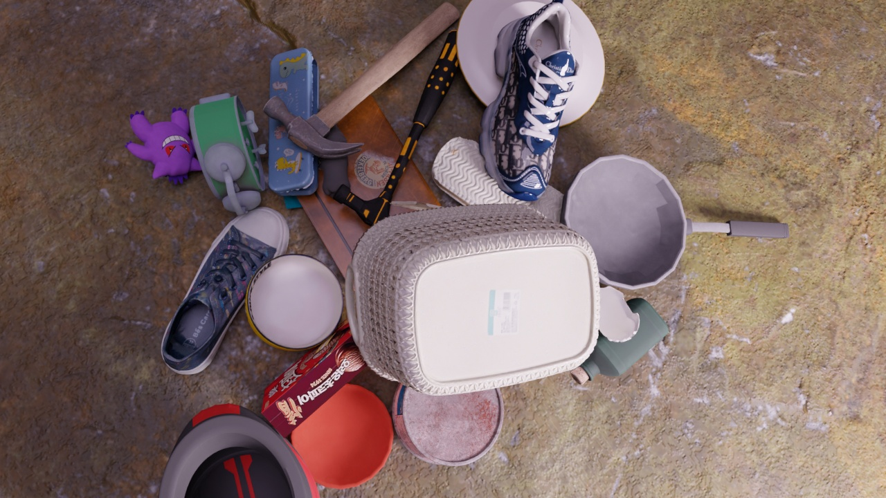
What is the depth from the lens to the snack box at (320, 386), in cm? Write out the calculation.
Opposite edges: (266, 418), (354, 341)
True size parallel to the image plane ≈ 13.6 cm
Size in the image = √((354 − 266)² + (418 − 341)²) = 117 px
Focal length ≈ 640 px
Depth = focal length × true size / size in the image = 640 × 13.6 / 117 = 74.4 cm
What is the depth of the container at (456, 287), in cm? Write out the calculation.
Opposite edges: (345, 298), (599, 298)
True size parallel to the image plane ≈ 25.5 cm
Size in the image = 599 − 345 = 254 px
Depth = focal length × true size / size in the image = 640 × 25.5 / 254 = 64.3 cm
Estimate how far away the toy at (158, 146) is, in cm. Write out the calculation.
Opposite edges: (174, 108), (174, 184)
True size parallel to the image plane ≈ 9.9 cm
Size in the image = 184 − 108 = 76 px
Depth = focal length × true size / size in the image = 640 × 9.9 / 76 = 83.4 cm
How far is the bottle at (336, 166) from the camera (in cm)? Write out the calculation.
Opposite edges: (331, 128), (336, 191)
True size parallel to the image plane ≈ 8.3 cm
Size in the image = √((336 − 331)² + (191 − 128)²) = 63 px
Depth = focal length × true size / size in the image = 640 × 8.3 / 63 = 84.3 cm
